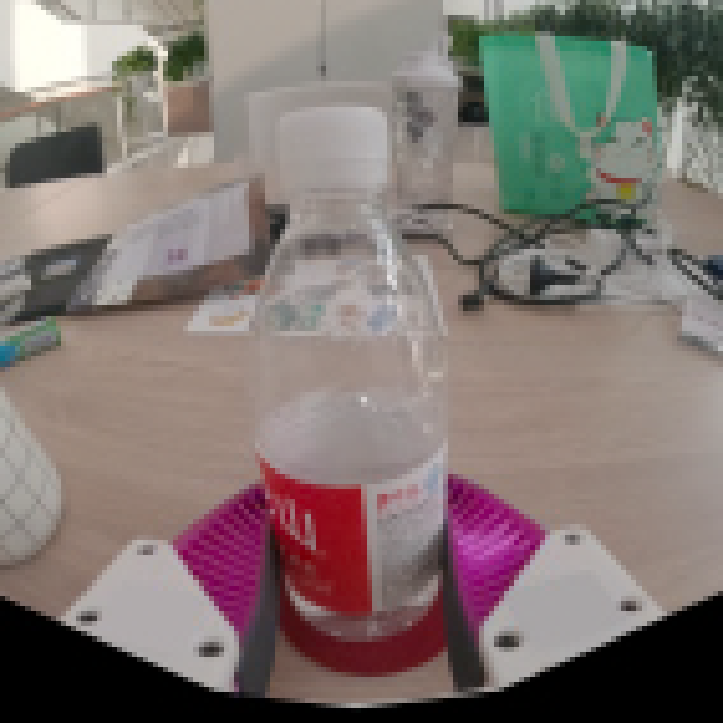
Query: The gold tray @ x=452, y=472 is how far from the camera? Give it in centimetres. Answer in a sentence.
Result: I don't see the gold tray anywhere in the frame.
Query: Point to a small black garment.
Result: I can't find the small black garment in this picture.
